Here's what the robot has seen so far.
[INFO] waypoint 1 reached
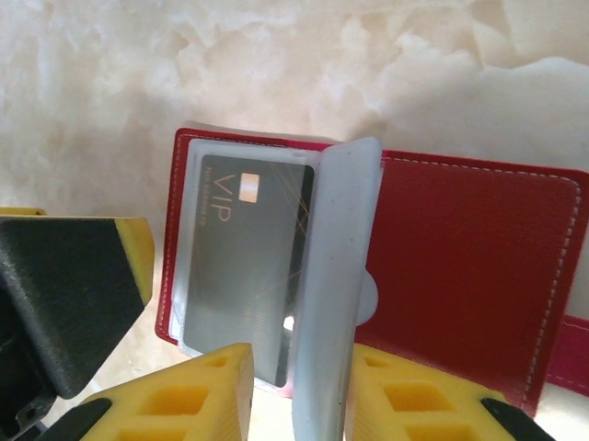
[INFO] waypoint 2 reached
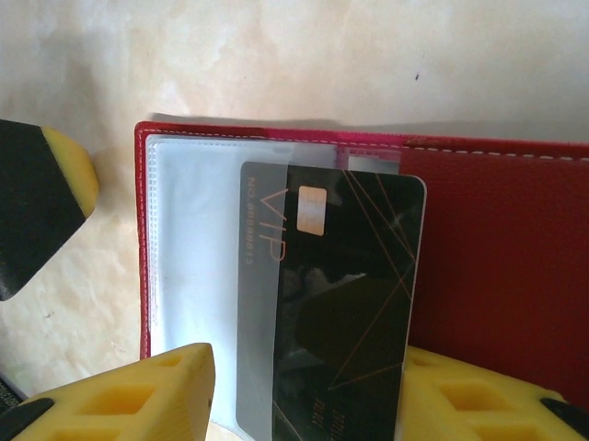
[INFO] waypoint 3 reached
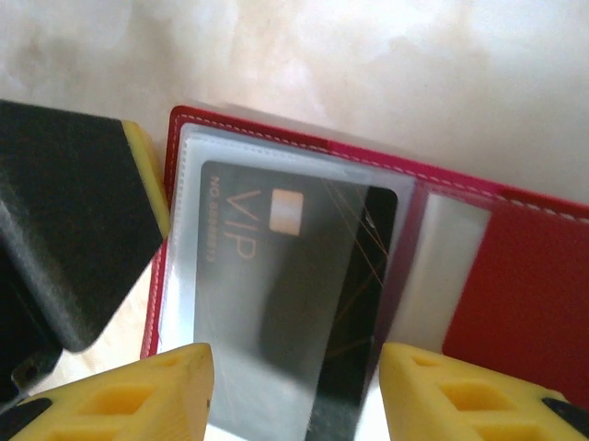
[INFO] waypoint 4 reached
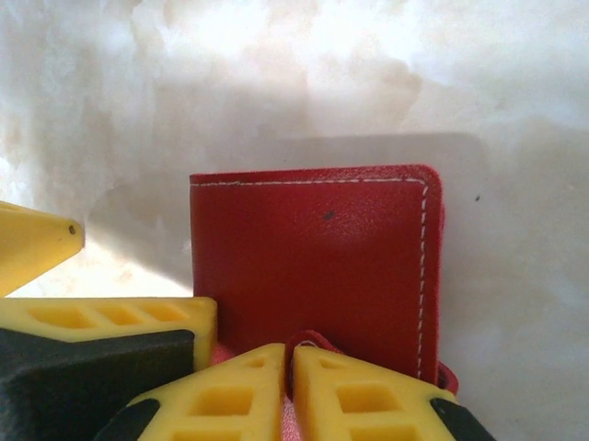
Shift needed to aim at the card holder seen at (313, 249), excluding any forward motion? right: 0.2 in, up: 1.1 in
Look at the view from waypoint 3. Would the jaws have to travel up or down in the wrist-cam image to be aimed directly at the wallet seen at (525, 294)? up
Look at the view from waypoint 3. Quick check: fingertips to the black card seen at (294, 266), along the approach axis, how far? about 0.8 in
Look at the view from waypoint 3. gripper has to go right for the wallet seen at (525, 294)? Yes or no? yes
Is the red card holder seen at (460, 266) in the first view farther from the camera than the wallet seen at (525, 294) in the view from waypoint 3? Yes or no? yes
